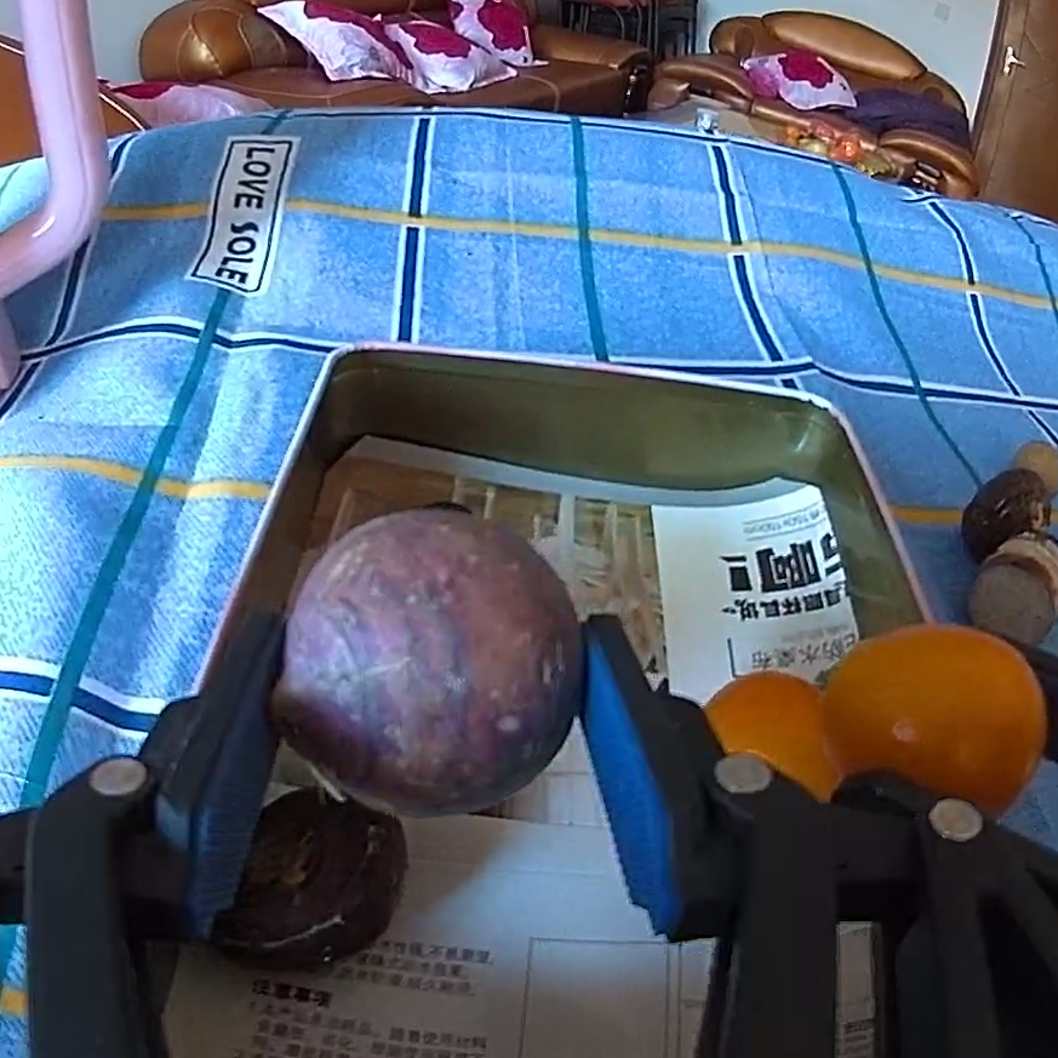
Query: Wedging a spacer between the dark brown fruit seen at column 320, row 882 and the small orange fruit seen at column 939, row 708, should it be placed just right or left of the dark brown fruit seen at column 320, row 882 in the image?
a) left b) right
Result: b)
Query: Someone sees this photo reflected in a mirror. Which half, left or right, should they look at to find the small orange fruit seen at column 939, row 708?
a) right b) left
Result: b)
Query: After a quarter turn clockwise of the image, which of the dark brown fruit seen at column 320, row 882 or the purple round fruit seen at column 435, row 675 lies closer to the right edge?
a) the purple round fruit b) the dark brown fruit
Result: a)
